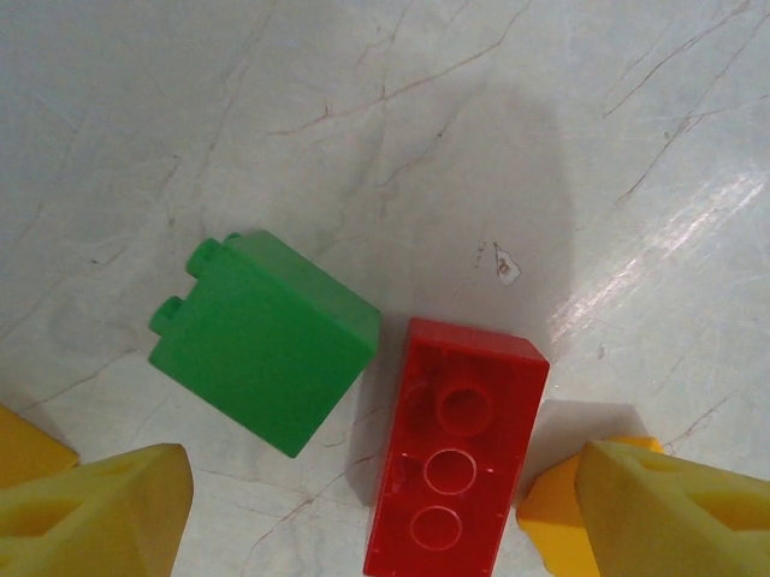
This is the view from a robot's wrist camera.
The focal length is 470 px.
For someone standing opposite the camera and facing it, is the green cube brick at (265, 337) to their left or right of the long red brick at (457, 463)?
right

If a robot asked for the item further left, in the camera's view, chose wrongly, which did it take, the long red brick at (457, 463) or the green cube brick at (265, 337)?
the long red brick

